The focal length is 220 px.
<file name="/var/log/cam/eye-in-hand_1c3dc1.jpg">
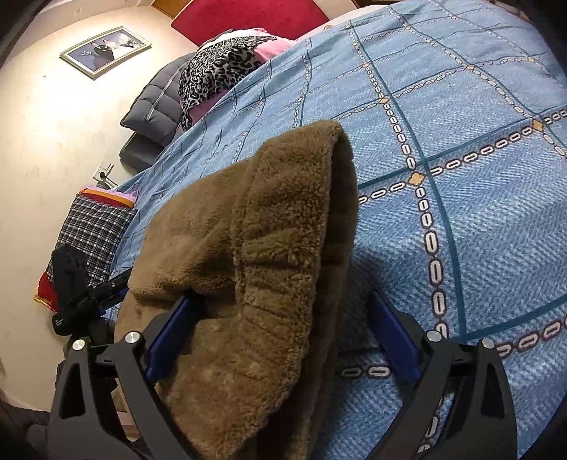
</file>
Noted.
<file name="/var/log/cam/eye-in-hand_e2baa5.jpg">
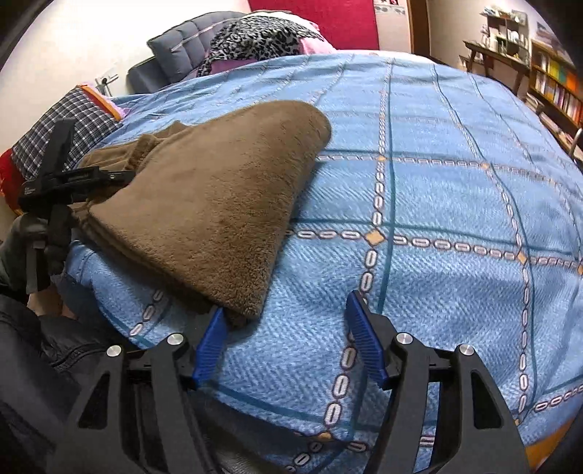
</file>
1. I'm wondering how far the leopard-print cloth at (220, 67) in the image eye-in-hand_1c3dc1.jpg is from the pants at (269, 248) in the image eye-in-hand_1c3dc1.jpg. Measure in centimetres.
around 111.7 cm
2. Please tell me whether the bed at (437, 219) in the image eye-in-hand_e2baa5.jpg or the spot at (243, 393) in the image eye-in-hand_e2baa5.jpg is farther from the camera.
the bed at (437, 219) in the image eye-in-hand_e2baa5.jpg
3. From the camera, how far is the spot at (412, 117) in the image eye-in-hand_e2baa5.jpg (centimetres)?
around 26.9 cm
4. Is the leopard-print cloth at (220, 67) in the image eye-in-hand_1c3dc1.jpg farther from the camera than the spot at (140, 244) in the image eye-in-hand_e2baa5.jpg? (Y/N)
Y
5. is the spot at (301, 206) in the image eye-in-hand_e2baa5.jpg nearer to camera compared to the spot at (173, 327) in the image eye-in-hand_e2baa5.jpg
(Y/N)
N
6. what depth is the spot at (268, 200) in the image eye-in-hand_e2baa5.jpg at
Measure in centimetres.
around 13.4 cm
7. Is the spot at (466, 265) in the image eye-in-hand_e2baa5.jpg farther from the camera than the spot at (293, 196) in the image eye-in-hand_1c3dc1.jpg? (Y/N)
Y
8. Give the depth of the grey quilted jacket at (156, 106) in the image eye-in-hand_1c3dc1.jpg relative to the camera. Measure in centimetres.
around 121.2 cm
